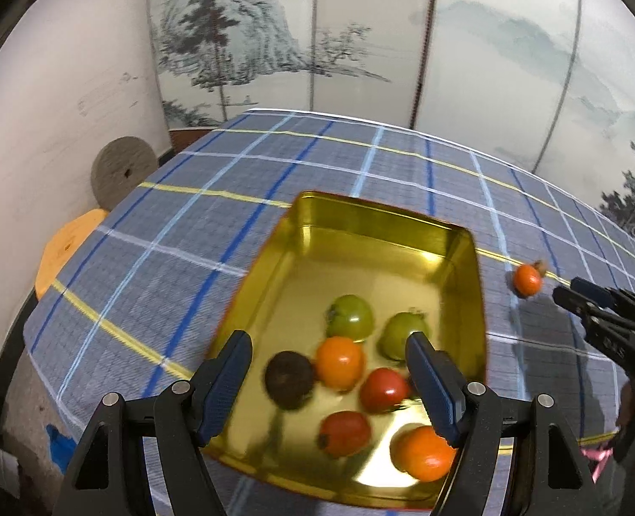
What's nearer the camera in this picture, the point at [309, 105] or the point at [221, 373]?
The point at [221, 373]
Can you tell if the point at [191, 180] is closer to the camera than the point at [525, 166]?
Yes
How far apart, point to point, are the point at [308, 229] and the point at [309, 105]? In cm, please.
About 99.5 centimetres
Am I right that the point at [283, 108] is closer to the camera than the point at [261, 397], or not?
No
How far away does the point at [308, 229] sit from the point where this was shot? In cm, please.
About 27.4 centimetres
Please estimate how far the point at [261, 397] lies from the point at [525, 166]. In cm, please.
About 103.5 centimetres
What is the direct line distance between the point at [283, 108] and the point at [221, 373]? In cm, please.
About 124.7 centimetres
